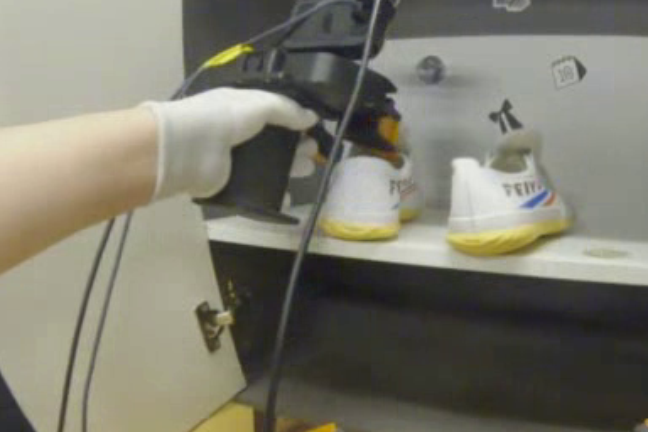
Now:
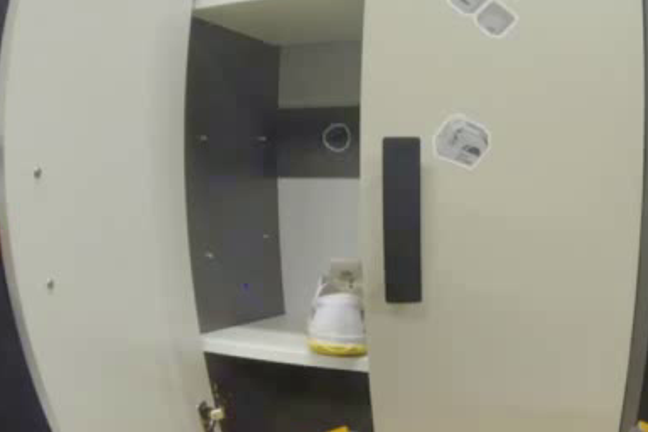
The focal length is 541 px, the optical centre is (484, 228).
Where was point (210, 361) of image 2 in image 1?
[215, 252]
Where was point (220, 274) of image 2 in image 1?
hidden
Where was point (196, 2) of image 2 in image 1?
out of view
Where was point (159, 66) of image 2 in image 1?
out of view
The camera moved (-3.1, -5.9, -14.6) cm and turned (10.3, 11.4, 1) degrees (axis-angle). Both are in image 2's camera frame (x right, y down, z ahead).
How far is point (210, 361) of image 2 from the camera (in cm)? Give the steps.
In image 1: (215, 252)
Lens distortion: too large to triangulate
Depth ≈ 57.9 cm
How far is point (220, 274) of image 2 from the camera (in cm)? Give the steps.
In image 1: hidden, so can't triangulate
Depth ≈ 63.0 cm
